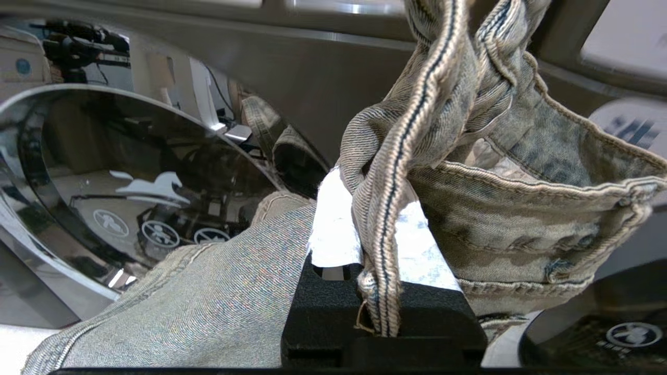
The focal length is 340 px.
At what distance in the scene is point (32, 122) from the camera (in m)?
0.364

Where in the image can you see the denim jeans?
(468, 172)

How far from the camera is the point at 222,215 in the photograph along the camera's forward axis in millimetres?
433

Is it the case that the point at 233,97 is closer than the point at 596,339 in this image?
Yes

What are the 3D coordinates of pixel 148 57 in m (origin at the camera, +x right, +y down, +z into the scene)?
(-0.154, -0.108, 0.279)

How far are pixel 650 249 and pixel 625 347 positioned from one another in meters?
0.227

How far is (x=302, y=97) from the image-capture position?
0.948 ft

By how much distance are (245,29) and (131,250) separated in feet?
1.353

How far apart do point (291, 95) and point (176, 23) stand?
9.9cm

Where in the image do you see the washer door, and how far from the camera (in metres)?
(130,172), 0.402 metres

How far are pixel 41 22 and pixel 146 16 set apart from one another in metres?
0.098

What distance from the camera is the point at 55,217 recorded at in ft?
1.591

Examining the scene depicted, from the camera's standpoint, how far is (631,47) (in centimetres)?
21.4

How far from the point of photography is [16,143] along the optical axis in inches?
15.28

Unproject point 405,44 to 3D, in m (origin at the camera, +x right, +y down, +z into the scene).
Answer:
(0.053, -0.106, 0.251)

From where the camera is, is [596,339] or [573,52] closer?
[573,52]

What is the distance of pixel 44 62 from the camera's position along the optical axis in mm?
304

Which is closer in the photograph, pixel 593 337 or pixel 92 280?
pixel 593 337

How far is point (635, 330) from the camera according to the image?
1.400 ft
